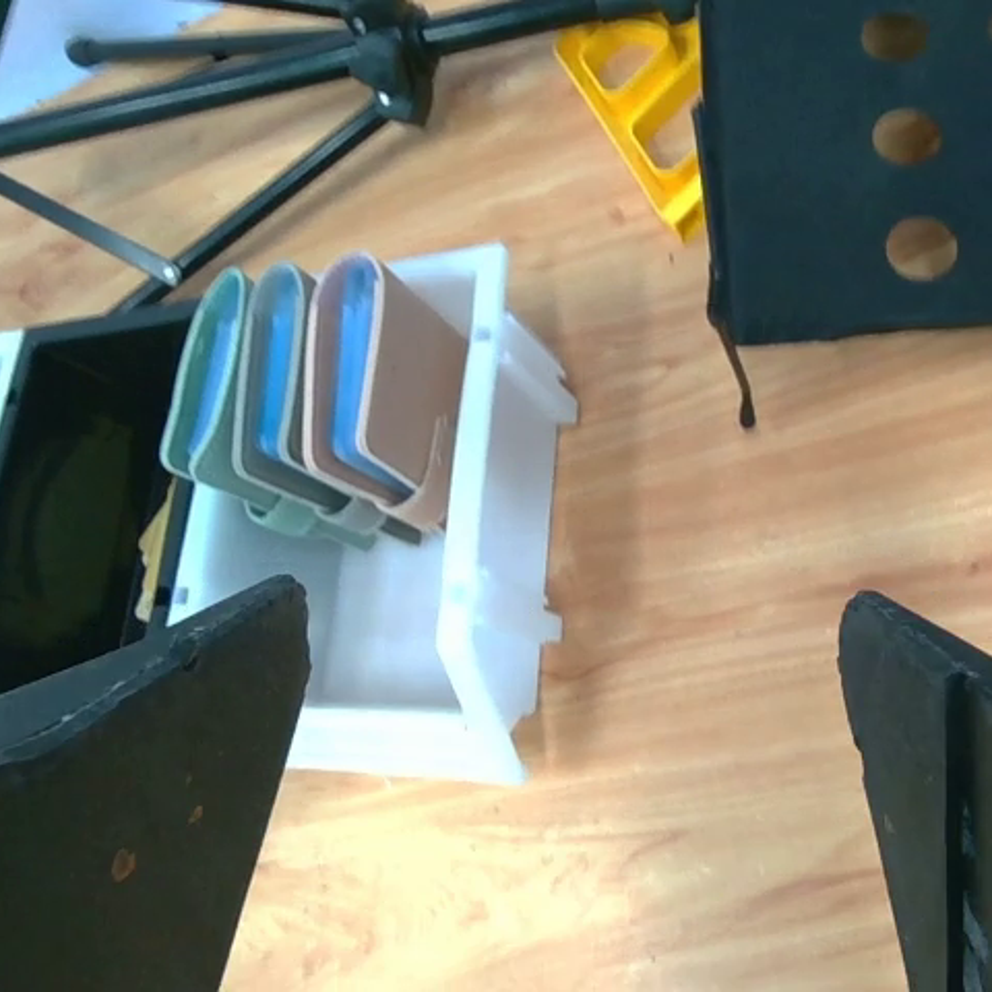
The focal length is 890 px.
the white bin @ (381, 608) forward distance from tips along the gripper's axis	120 mm
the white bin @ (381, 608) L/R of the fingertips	left
